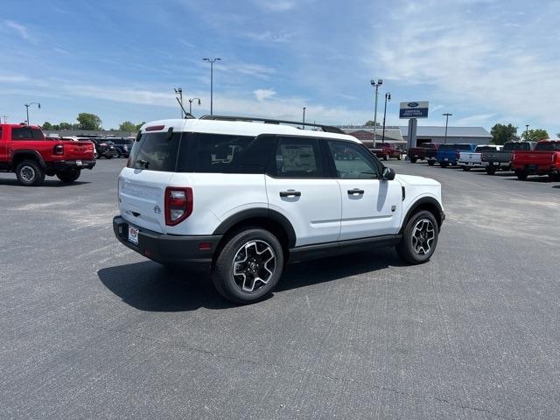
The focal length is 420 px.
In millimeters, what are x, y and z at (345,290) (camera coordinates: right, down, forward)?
(765, 939, 4883)

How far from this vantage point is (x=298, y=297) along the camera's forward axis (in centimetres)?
462

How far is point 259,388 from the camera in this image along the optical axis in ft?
9.53

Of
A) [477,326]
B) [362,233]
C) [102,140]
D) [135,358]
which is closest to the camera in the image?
[135,358]

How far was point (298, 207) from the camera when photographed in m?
4.55

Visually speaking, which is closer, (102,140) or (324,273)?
(324,273)

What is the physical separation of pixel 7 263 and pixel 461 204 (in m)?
11.7

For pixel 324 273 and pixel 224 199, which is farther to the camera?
pixel 324 273

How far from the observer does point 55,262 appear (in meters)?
5.70

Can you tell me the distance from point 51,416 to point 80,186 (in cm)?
1344

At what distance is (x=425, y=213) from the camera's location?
6.00 m

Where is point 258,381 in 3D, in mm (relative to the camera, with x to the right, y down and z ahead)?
(-153, 1230, 2979)

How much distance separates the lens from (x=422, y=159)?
41.3 metres

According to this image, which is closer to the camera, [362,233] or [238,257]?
[238,257]

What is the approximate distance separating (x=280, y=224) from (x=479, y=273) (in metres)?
3.02

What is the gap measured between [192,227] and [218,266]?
480 millimetres

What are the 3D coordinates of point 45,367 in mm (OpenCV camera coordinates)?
(-1743, 1171, 3088)

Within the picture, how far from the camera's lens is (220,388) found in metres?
2.89

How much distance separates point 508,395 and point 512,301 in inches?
79.9

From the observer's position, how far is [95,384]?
2.90 meters

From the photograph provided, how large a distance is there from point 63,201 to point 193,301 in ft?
27.2

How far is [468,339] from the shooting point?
368cm

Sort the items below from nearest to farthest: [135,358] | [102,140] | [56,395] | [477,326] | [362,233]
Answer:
[56,395]
[135,358]
[477,326]
[362,233]
[102,140]
